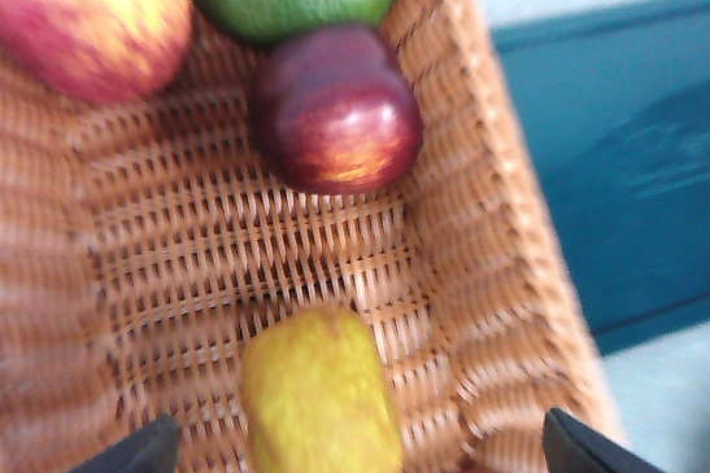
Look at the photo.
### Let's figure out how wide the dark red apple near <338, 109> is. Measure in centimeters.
6.0

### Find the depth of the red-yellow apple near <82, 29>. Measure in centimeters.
19.4

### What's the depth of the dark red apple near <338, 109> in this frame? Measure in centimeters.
20.2

